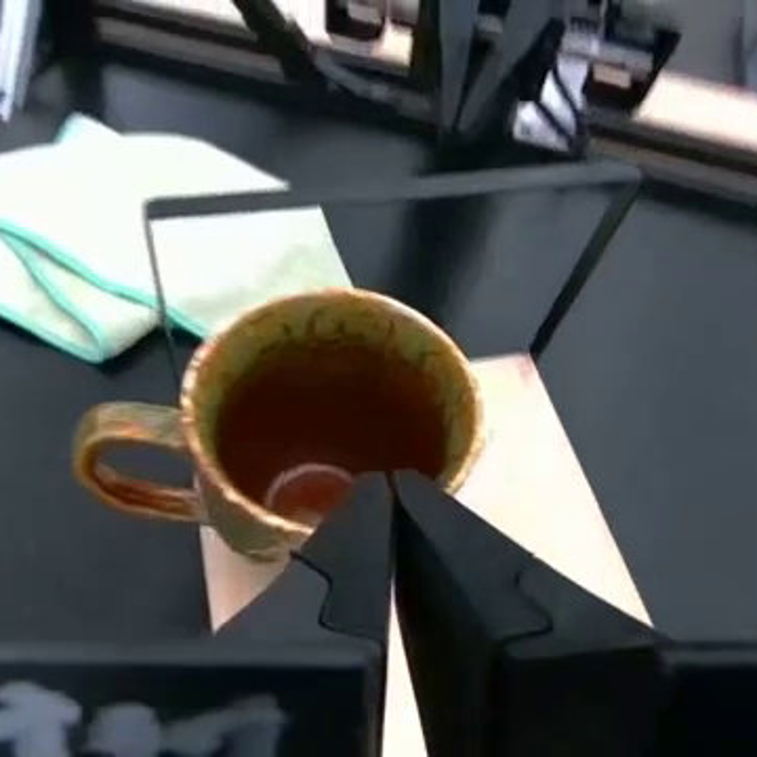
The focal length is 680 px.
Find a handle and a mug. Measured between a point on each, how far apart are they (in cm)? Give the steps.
Handle: pixel (118, 421), depth ≈ 23.5 cm
Mug: pixel (329, 387), depth ≈ 28.5 cm
Offset in the image plane ≈ 7.4 cm
Depth offset = 28.5 − 23.5 = 5.0 cm
Distance = √(offset in the image plane² + depth offset²) = √(7.4² + 5.0²) = 8.9 cm
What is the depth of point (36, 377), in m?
0.412
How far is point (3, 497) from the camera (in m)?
0.368
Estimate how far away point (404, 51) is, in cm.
61.1
